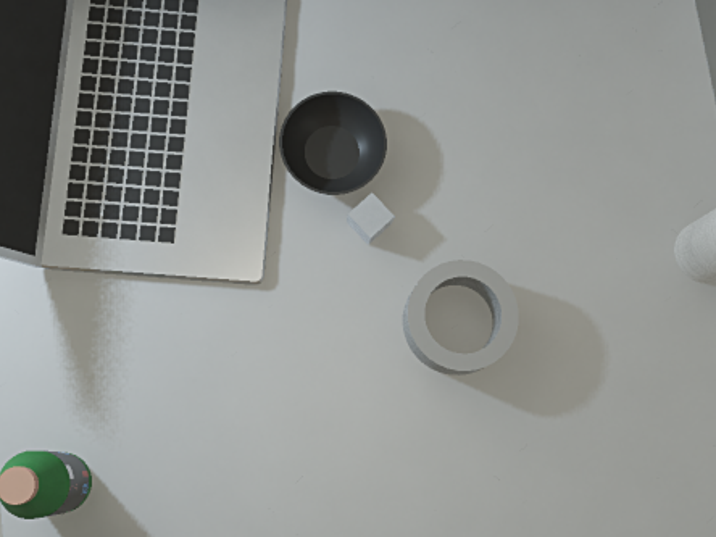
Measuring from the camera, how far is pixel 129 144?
41.13 inches

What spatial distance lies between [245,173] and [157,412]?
25.6cm

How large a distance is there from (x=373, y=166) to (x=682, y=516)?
1.540ft

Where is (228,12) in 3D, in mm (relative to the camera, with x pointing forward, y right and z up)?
(1079, -136, 269)

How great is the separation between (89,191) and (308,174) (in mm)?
221

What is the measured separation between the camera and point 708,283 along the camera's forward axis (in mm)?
1064

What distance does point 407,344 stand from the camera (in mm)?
1035

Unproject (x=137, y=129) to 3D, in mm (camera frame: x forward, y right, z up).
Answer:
(1047, -225, 142)

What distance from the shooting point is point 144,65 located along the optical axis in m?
1.061

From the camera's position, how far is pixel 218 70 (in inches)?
41.96

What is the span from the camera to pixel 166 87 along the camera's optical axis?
1057mm

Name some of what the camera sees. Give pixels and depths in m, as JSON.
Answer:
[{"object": "bottle", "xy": [44, 484], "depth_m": 0.852}]

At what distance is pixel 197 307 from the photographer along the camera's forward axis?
102.9 centimetres

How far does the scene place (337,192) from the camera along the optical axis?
1.023m

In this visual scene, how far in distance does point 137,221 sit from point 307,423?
26.4 cm
